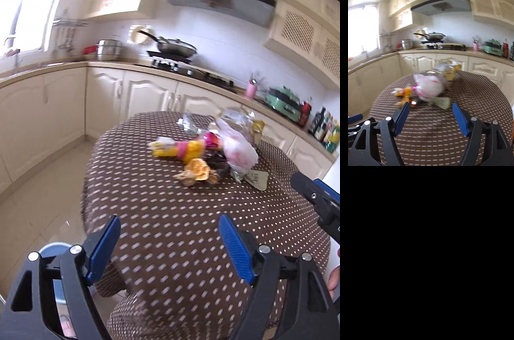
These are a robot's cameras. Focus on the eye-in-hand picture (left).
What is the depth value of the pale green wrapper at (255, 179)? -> ~26.6 cm
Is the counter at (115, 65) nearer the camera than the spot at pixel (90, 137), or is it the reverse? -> The counter at (115, 65)
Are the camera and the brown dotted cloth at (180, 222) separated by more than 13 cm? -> Yes
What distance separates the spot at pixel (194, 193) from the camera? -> ~21.9 cm
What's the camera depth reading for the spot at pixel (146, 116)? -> ~40.2 cm
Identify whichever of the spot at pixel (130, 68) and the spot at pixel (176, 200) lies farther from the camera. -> The spot at pixel (130, 68)
